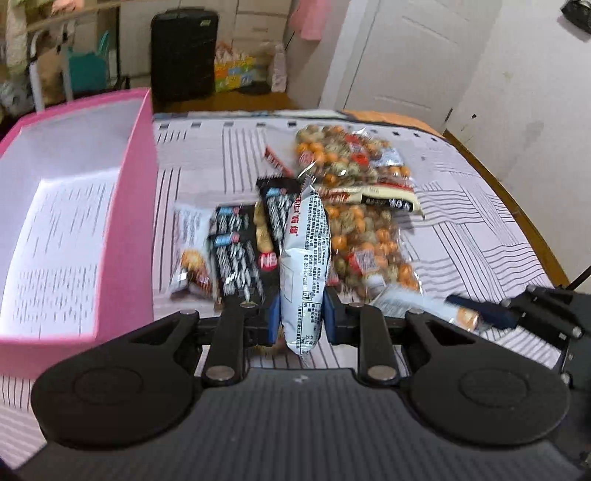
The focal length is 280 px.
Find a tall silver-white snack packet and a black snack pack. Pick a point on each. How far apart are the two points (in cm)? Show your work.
Tall silver-white snack packet: at (304, 259), depth ≈ 12.6 cm
Black snack pack: at (280, 192), depth ≈ 27.2 cm
Offset in the image plane ≈ 5.4 cm
Depth offset = 27.2 - 12.6 = 14.6 cm
Total distance = √(offset in the image plane² + depth offset²) = √(5.4² + 14.6²) = 15.6 cm
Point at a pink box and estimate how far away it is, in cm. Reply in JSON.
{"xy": [93, 145], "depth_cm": 26.6}
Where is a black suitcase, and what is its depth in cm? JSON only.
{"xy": [183, 34], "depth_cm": 101.3}
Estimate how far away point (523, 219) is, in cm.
117.9
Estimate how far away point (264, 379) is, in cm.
6.1
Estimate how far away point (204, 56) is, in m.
1.167
